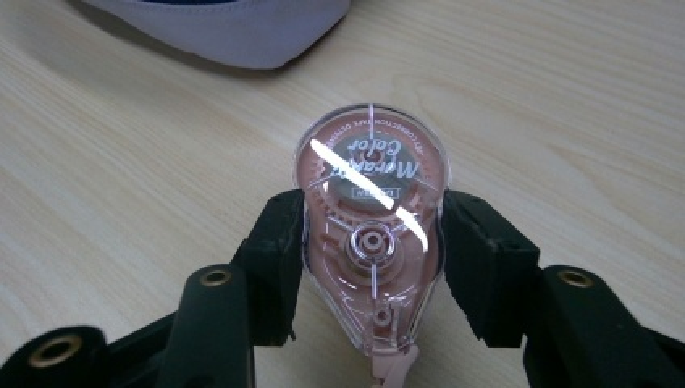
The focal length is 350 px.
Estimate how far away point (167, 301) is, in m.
0.128
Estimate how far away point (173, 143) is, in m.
0.165
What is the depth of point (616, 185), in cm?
15.2
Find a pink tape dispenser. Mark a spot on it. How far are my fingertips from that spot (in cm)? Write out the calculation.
Where the fingertips would meet: pixel (369, 214), depth ≈ 11.2 cm
Pink tape dispenser: pixel (372, 170), depth ≈ 8.9 cm
Forward = object depth - fingertip depth = 8.9 - 11.2 = -2.3 cm
Right of the fingertips ≈ -0.1 cm
Down from the fingertips ≈ -1.2 cm
Total distance = sqrt(forward^2 + right^2 + down^2) = sqrt((-2.3)^2 + (-0.1)^2 + (-1.2)^2) = 2.6 cm
